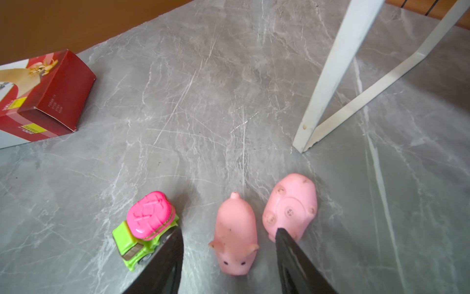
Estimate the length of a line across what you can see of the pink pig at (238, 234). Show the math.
Physical size ~ 3.0 cm
Edge pixels: (215, 228), (257, 240)
Size in pixels = sqrt((257 - 215)**2 + (240 - 228)**2) = 44 px
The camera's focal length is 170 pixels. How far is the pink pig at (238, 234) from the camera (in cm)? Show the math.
Depth = focal length * physical size / size in pixels = 170 * 3.0 / 44 = 11.6 cm
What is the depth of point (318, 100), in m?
0.11
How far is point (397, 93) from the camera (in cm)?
18.0
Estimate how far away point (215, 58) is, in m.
0.25
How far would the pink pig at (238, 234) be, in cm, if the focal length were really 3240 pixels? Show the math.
Depth = focal length * physical size / size in pixels = 3240 * 3.0 / 44 = 220.9 cm
